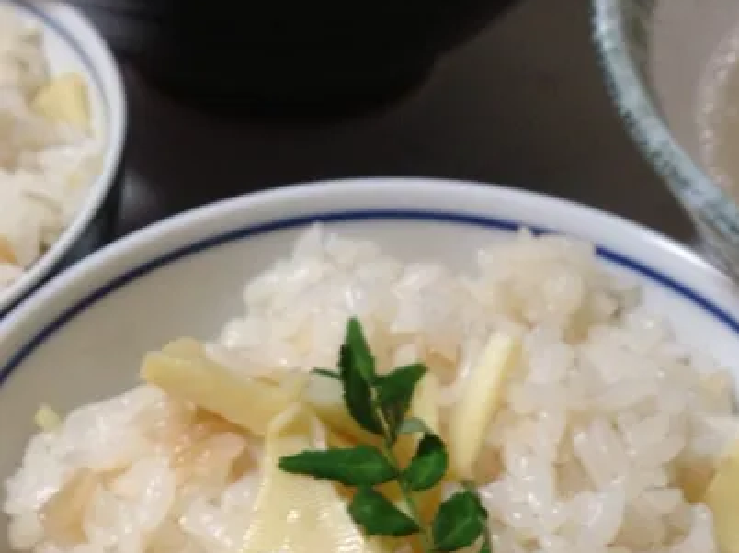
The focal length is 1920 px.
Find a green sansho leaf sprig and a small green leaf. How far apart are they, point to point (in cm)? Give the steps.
Green sansho leaf sprig: pixel (431, 537), depth ≈ 21.8 cm
Small green leaf: pixel (342, 465), depth ≈ 21.9 cm
Difference across the image ≈ 1.3 cm
Depth difference = 21.9 - 21.8 = 0.1 cm
Distance = sqrt(difference across the image^2 + depth difference^2) = sqrt(1.3^2 + 0.1^2) = 1.3 cm
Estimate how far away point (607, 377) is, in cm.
24.6
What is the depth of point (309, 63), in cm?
28.2
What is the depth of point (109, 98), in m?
0.281
